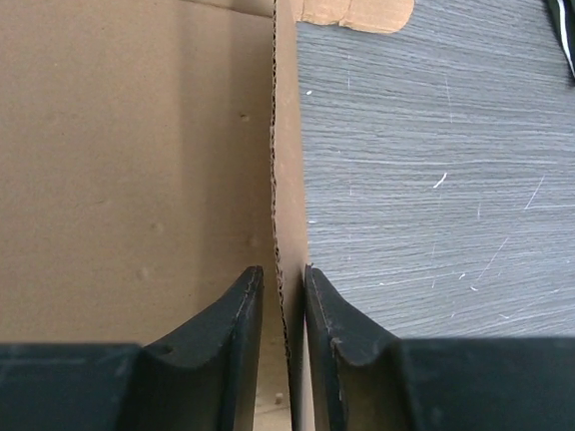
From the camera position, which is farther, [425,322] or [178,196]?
[425,322]

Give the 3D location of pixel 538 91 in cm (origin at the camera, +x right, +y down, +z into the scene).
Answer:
(16.5, -8.2, 25.9)

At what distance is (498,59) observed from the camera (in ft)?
0.780

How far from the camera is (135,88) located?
156 millimetres

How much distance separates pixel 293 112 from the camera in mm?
175

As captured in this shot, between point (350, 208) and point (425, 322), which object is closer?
point (350, 208)

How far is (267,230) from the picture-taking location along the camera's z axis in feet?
0.610

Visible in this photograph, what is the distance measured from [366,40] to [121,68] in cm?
11.8

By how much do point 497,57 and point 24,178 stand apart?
256 mm

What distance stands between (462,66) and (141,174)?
187 millimetres

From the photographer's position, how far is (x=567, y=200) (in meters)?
0.299

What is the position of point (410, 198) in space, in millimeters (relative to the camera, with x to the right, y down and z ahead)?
(73, -10, 232)

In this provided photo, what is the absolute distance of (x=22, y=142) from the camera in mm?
143

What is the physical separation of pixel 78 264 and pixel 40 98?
6.4 cm

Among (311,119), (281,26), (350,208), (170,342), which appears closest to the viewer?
(170,342)

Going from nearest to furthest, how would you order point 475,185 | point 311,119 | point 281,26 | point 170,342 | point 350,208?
point 170,342 < point 281,26 < point 311,119 < point 350,208 < point 475,185

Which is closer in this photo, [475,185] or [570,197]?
[475,185]

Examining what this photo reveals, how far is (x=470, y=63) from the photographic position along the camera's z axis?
0.229 m

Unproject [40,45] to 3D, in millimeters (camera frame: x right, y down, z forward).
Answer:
(-89, -61, 141)

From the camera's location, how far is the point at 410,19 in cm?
20.6

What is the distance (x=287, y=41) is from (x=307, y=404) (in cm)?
14.2

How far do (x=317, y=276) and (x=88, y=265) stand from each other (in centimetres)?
9.4

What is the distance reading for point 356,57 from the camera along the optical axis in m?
0.197
